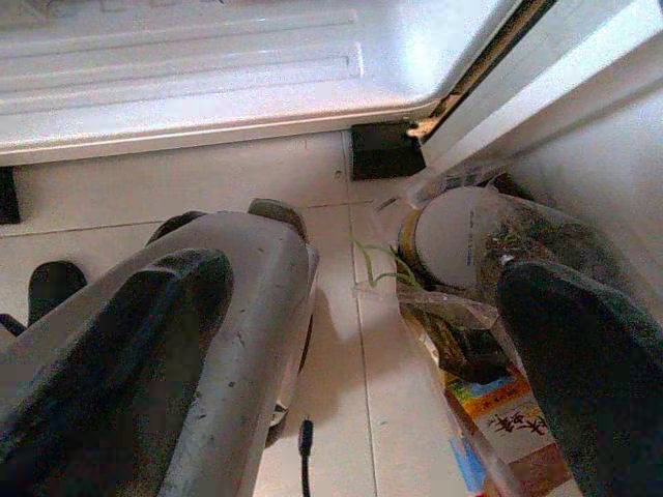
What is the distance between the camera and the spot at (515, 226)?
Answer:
about 296 mm
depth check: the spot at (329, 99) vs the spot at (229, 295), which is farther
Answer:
the spot at (329, 99)
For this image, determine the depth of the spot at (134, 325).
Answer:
about 65 mm
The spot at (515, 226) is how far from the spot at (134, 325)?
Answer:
about 282 mm
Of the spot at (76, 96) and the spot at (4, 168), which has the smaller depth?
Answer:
the spot at (76, 96)
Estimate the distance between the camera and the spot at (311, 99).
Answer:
about 469 mm
